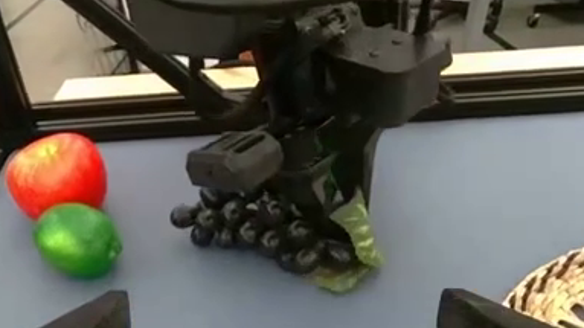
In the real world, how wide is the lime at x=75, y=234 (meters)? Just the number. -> 0.06
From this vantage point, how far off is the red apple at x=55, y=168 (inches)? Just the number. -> 14
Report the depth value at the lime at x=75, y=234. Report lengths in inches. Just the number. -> 13
